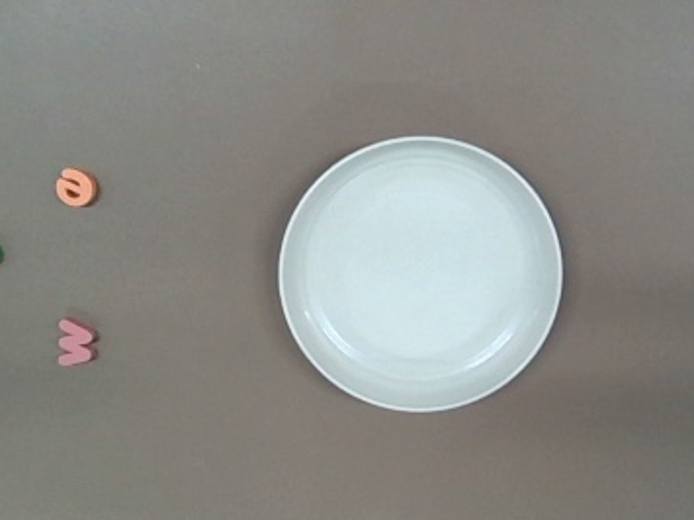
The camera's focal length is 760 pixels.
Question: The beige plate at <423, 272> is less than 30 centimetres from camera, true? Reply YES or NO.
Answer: NO

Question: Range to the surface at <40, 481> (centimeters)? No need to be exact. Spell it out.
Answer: Sixty-one centimetres

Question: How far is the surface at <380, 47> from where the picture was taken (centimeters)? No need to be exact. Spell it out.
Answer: Fifty-two centimetres

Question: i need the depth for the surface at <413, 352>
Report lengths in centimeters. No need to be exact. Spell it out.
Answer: Fifty-six centimetres

